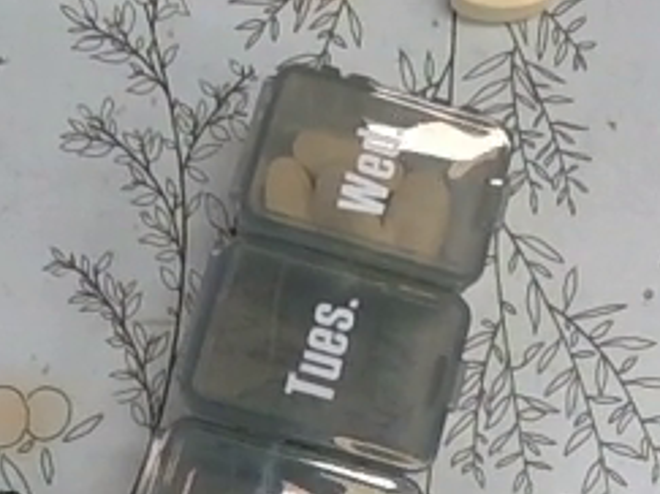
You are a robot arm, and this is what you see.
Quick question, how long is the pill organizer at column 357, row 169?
Roughly 3.9cm
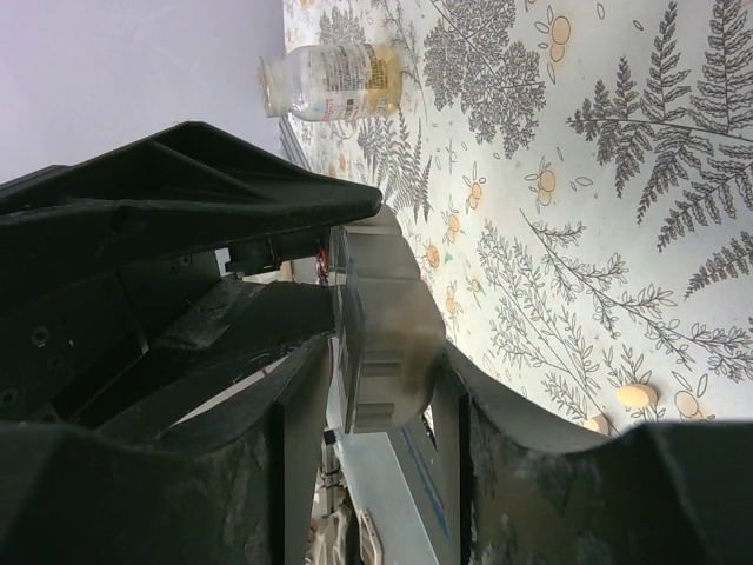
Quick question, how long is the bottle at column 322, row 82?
Roughly 9.8cm
